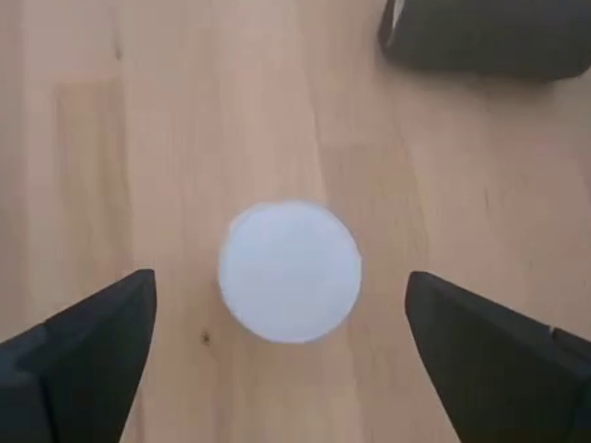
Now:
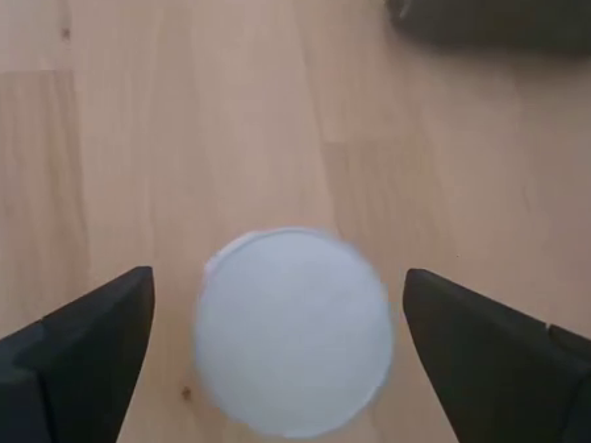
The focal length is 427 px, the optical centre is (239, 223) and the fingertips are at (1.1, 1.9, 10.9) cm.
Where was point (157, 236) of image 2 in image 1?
[185, 216]
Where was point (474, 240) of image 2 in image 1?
[447, 235]
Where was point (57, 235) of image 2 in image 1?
[107, 214]
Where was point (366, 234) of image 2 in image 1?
[356, 225]
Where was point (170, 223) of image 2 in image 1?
[196, 207]
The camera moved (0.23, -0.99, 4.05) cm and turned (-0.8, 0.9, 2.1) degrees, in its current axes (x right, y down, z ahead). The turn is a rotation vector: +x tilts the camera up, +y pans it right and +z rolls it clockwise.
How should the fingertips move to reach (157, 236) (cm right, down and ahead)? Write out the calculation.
Match in image 1: (185, 216)
Lens distortion: small
With the camera's turn undone = (185, 216) rotated by (0.8, -0.9, -2.1) degrees = (178, 212)
Disparity in y = 212 - 236 = -24 px
Pixels from centre = 212 - 223 = -11 px
Depth = (focal length × move down - pixels from centre × move ahead) / disparity = (427 × (-0.99) - (-11) × 4.05) / (-24) = (-422.73 - (-44.55)) / (-24) = -378.18 / (-24) = 15.8 cm
Right of the camera = (x - centre x) × depth / focal length = (157 - 239) × 15.8 / 427 = -3.0 cm
Down from the camera = (y - centre y) × depth / focal length = (236 - 223) × 15.8 / 427 = 0.5 cm
Offset = (right, down, depth) - fingertips = (-3.0, 0.5, 15.8) - (1.1, 1.9, 10.9) = (-4.1, -1.4, 4.9) cm
Is that point where the fingertips would close? no
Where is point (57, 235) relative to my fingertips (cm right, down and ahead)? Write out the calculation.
Match in image 1: (107, 214)
Lens distortion: small
With the camera's turn undone = (107, 214) rotated by (0.8, -0.9, -2.1) degrees = (99, 213)
Disparity in x = 99 - 57 = 42 px
Pixels from centre = 99 - 239 = -140 px
Depth = (focal length × move right - pixels from centre × move ahead) / disparity = (427 × 0.23 - (-140) × 4.05) / 42 = (98.21 - (-567)) / 42 = 665.21 / 42 = 15.8 cm
Right of the camera = (x - centre x) × depth / focal length = (57 - 239) × 15.8 / 427 = -6.7 cm
Down from the camera = (y - centre y) × depth / focal length = (235 - 223) × 15.8 / 427 = 0.4 cm
Offset = (right, down, depth) - fingertips = (-6.7, 0.4, 15.8) - (1.1, 1.9, 10.9) = (-7.8, -1.5, 4.9) cm
Is that point where the fingertips would close? no
